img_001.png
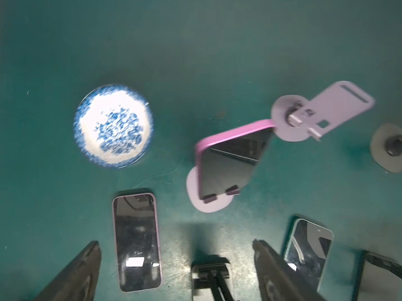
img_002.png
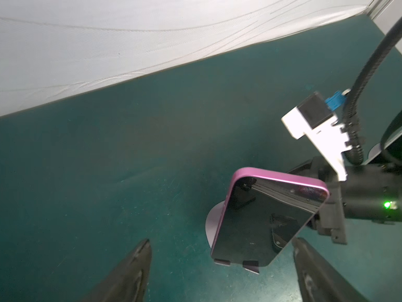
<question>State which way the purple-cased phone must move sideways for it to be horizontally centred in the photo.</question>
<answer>Left</answer>
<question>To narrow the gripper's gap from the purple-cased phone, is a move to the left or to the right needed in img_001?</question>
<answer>Left</answer>
